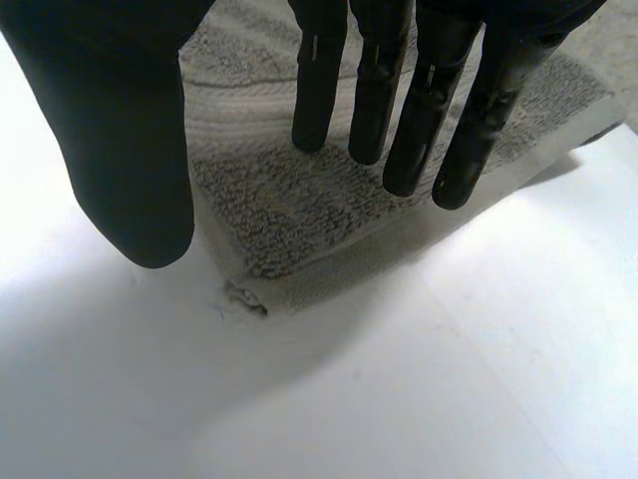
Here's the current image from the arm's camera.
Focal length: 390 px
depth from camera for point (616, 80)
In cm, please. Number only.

52.3

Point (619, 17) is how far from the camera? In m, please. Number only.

0.504

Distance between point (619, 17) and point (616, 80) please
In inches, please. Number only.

3.0

